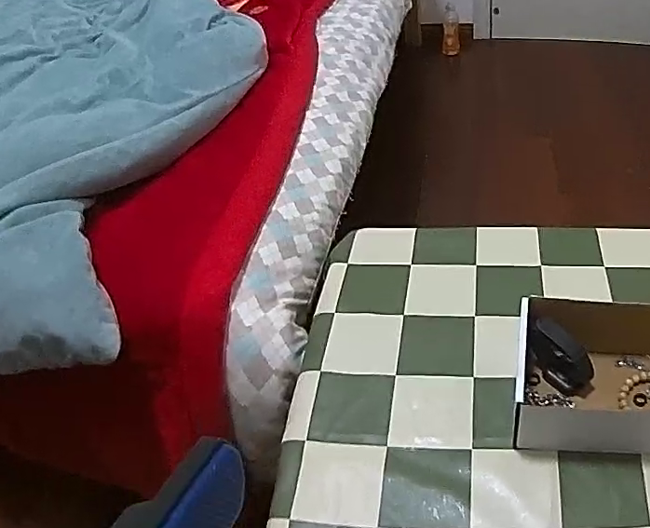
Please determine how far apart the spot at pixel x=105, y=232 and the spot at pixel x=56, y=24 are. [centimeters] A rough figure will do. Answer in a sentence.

They're about 59cm apart.

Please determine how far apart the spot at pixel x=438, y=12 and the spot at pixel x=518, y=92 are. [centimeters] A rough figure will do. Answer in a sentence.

They're about 66cm apart.

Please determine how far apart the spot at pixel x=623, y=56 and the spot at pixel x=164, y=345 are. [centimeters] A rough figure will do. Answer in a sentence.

They're about 226cm apart.

